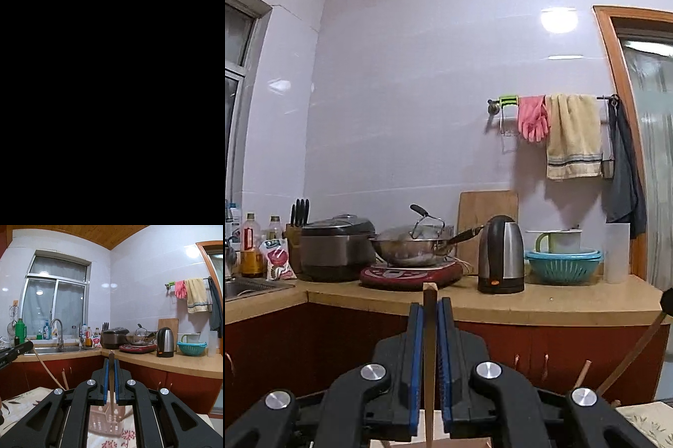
[request] depth of the wok near (x=415, y=248) relative to the steel kettle near (x=500, y=255), how much more
[reply] 5.6 inches
[request] So how far away from us is the teal colander near (x=564, y=266) in this picture?
[reply] 38.3 inches
[request] farther from camera: the rice cooker near (x=334, y=250) or the point at (x=466, y=19)?
[reply] the point at (x=466, y=19)
[request] Could you work out the distance between the steel kettle near (x=500, y=255) and the wok near (x=415, y=248)?
[reply] 12.0 inches
